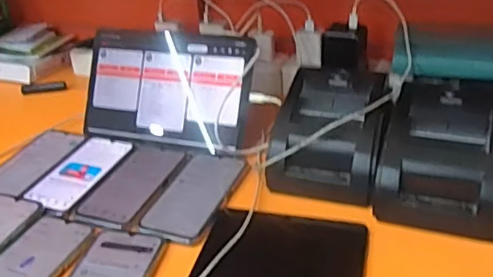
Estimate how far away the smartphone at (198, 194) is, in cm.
66.6
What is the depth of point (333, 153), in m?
0.623
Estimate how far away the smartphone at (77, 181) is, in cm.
72.9
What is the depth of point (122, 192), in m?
0.697
